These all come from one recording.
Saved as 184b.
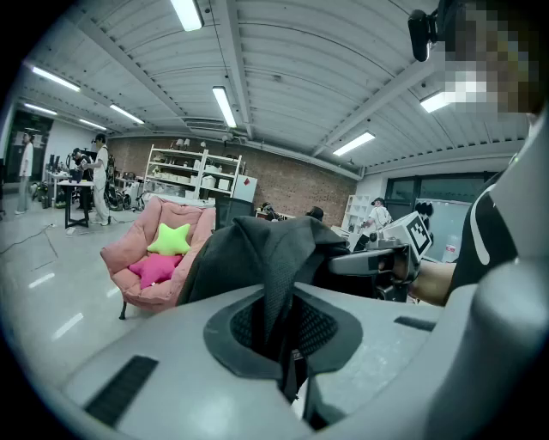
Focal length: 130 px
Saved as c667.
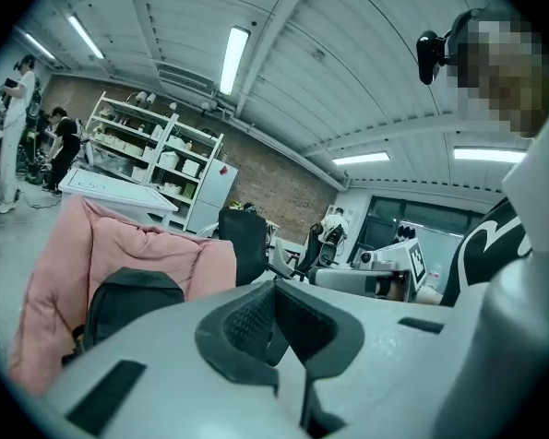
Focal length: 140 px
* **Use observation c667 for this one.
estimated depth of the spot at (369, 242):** 11.6 ft
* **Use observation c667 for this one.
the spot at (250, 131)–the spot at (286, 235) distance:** 10.0 ft
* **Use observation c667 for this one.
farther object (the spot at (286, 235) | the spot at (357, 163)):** the spot at (286, 235)
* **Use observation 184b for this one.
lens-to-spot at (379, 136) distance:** 6.7 ft
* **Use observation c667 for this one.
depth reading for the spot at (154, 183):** 7.9 ft
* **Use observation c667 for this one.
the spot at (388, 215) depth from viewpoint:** 10.6 ft
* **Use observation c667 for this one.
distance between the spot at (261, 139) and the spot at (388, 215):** 12.8 ft
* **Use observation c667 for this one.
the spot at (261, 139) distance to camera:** 10.0 ft
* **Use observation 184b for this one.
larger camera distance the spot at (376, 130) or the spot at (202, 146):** the spot at (202, 146)
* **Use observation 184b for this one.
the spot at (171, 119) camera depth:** 8.8 ft
